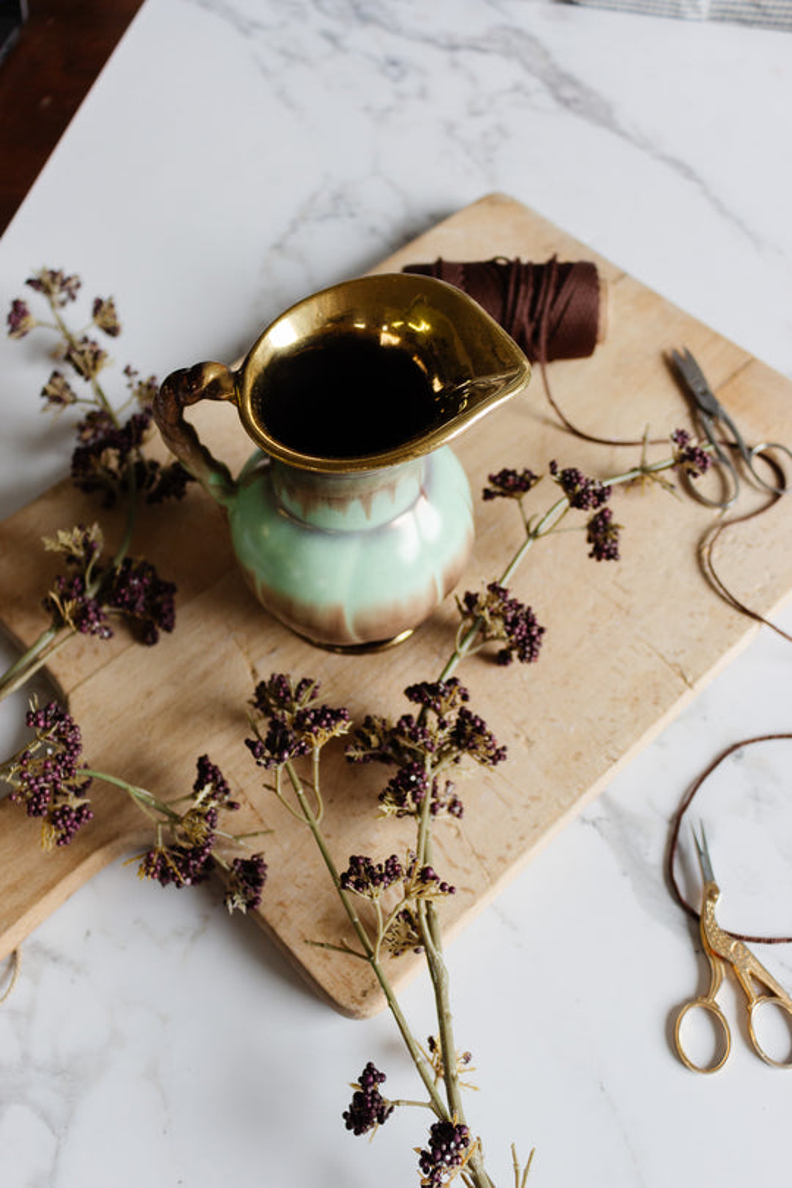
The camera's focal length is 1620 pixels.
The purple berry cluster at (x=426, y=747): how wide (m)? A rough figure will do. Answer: 0.05 m
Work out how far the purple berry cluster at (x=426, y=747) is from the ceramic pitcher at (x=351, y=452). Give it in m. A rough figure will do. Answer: 0.12 m
